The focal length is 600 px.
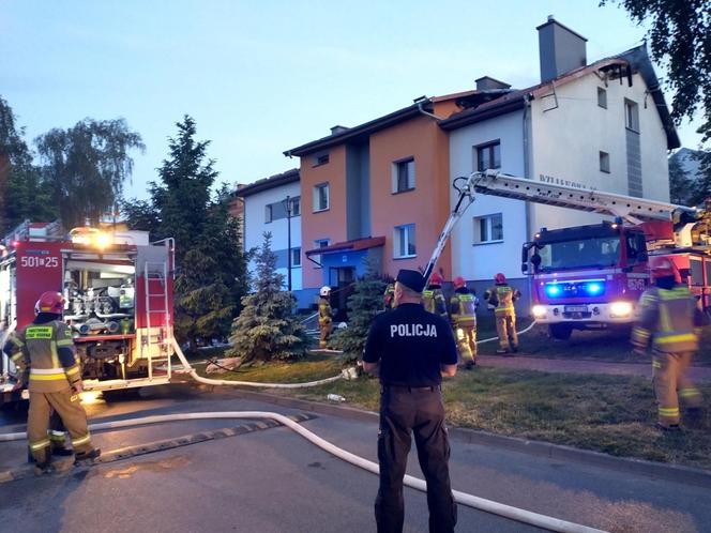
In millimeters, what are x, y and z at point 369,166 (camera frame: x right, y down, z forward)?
(612, -4240, 25391)

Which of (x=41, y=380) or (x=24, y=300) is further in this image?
(x=24, y=300)

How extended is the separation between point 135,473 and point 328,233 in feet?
70.5

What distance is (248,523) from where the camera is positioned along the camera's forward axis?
4.43 meters

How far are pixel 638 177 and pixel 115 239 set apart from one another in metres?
21.4

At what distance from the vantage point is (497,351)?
44.1ft

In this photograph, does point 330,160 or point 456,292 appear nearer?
point 456,292

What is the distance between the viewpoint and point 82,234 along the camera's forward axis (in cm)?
991

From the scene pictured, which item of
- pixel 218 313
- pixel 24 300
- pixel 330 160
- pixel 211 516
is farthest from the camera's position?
pixel 330 160

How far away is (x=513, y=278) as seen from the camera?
1988 centimetres

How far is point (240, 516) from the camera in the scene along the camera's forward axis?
15.1 feet

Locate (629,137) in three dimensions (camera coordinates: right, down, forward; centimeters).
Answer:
(1113, -525, 2439)

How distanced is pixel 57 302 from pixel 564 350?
10.3 metres

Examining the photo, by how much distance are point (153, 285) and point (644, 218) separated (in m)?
10.4

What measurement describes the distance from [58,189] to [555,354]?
3078 cm

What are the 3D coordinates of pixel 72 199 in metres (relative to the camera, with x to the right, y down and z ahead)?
(-16.06, -3.79, 34.00)

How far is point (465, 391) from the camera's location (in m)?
8.77

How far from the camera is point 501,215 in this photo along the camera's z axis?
811 inches

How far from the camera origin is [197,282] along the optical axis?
1520 centimetres

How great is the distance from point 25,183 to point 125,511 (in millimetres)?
30626

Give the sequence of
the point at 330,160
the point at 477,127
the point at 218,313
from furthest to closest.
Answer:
the point at 330,160
the point at 477,127
the point at 218,313

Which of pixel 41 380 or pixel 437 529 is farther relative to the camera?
pixel 41 380

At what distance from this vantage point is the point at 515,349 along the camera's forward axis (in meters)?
13.1
